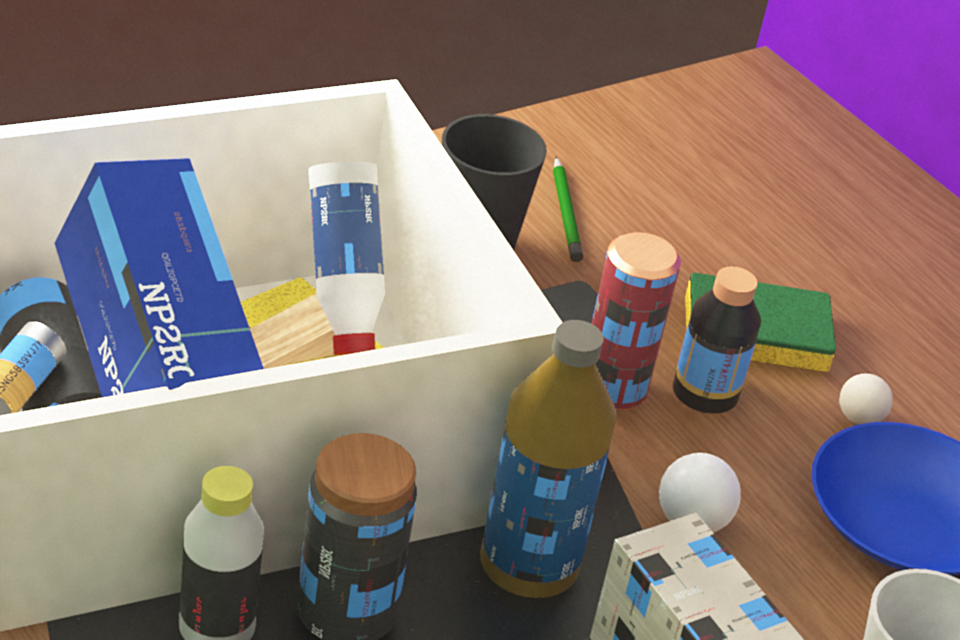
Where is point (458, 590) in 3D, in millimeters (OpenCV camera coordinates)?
(-14, 180, 1283)

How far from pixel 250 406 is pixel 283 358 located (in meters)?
0.212

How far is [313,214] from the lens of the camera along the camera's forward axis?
1.359 metres

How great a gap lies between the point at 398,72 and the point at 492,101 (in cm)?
16.0

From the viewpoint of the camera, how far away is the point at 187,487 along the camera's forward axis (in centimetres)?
118.9

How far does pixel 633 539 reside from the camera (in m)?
1.208

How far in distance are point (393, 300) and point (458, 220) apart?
0.162 metres

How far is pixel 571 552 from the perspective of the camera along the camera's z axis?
49.98 inches

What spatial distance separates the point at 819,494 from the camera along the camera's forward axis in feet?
4.457

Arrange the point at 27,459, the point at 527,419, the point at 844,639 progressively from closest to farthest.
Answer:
the point at 27,459
the point at 527,419
the point at 844,639

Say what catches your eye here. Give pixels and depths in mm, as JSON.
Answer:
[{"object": "pen", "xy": [567, 212], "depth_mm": 1619}]

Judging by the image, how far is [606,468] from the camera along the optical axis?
1.394 meters

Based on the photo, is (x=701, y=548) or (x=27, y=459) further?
(x=701, y=548)

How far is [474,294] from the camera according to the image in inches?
52.61

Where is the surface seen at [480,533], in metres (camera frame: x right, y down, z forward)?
(0.000, 0.147, 1.326)

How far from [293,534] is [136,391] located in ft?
0.494

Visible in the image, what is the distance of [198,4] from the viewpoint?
3.150 metres
